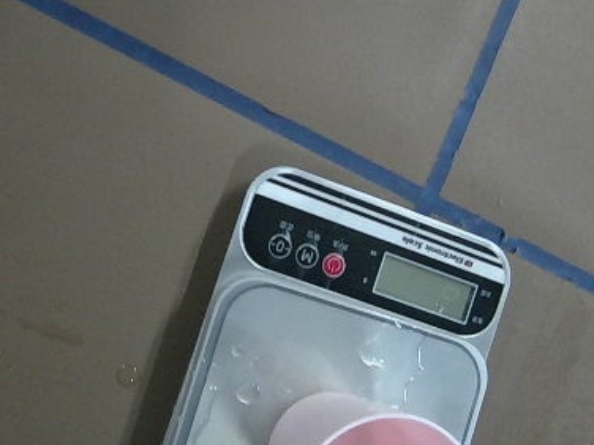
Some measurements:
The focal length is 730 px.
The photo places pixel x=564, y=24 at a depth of 16.5 inches.
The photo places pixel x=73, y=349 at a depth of 14.2 inches.
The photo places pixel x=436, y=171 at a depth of 15.9 inches.
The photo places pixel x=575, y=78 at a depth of 16.6 inches.
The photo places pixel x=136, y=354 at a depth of 14.4 inches.
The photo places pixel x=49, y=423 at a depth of 14.1 inches.
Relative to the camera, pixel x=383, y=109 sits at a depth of 15.6 inches.
